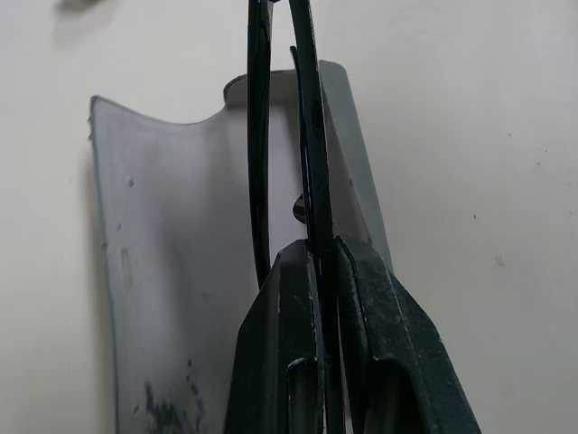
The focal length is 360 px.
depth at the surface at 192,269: 0.153 metres
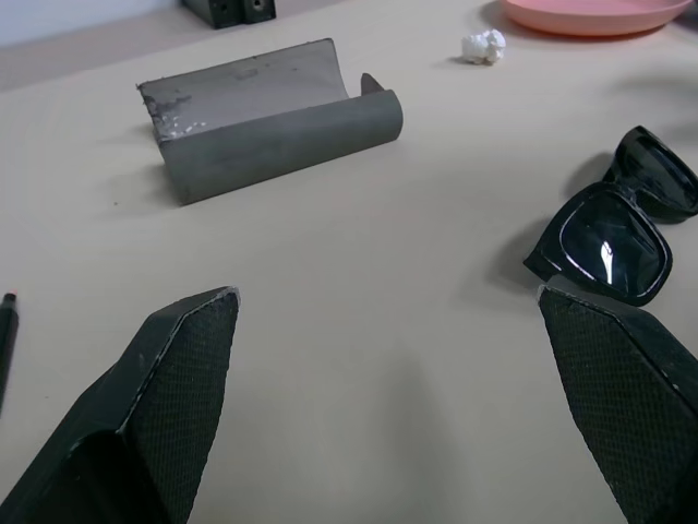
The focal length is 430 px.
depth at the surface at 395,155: 0.272 metres
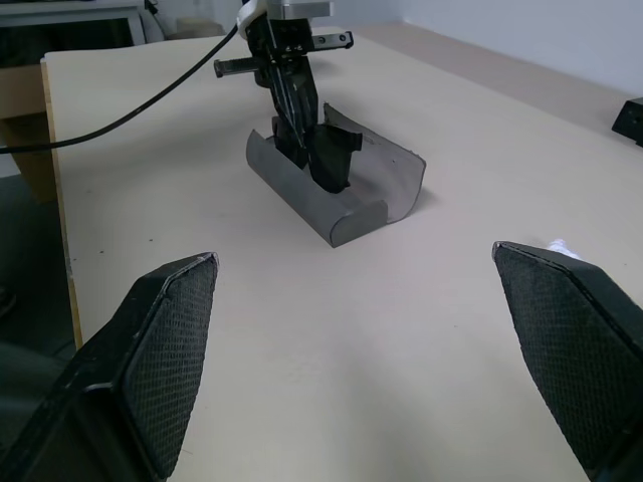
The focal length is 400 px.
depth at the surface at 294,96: 0.331 metres
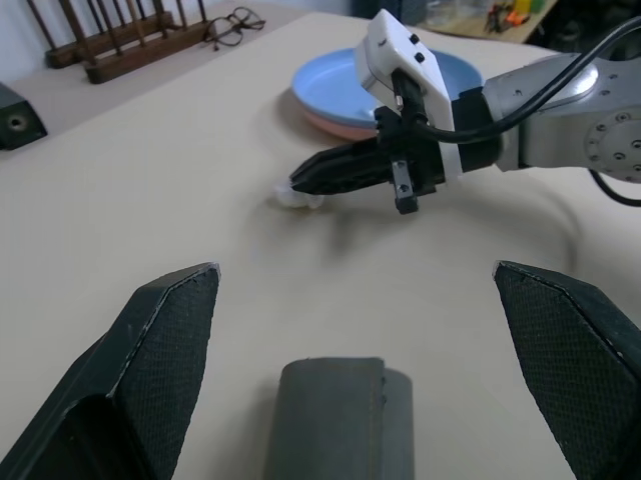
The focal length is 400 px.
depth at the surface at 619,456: 0.060 metres
